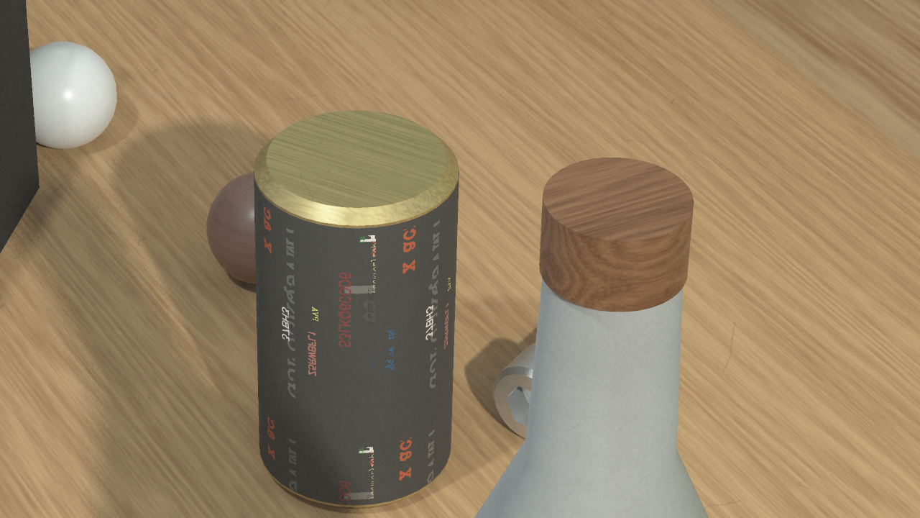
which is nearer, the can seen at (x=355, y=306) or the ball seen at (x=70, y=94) can
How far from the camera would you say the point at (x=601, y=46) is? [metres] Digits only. 1.195
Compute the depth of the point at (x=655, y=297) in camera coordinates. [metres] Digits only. 0.549
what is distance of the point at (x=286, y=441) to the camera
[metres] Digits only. 0.927
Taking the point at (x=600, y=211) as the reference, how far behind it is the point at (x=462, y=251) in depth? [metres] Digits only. 0.518
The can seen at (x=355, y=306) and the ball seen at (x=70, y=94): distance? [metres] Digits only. 0.250
